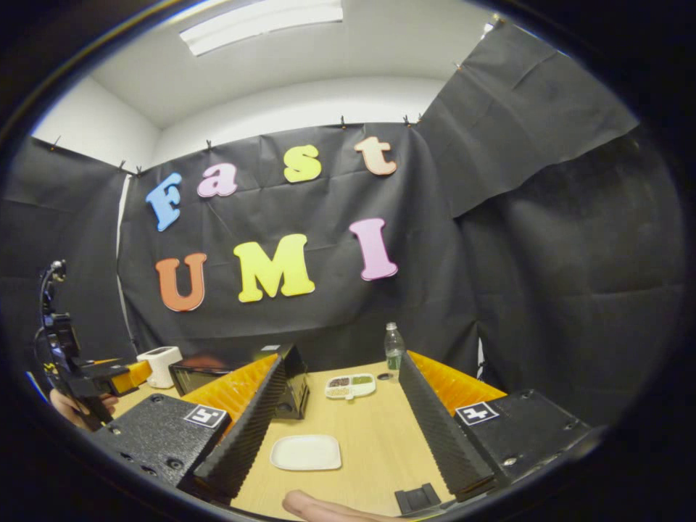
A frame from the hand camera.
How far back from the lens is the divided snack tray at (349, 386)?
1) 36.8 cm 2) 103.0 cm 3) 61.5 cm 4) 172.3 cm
3)
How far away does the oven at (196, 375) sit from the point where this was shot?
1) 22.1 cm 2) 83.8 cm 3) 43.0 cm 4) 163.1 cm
3)
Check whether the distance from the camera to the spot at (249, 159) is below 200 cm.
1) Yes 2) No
1)
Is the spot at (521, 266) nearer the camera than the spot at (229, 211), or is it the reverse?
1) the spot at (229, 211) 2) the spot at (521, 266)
2)
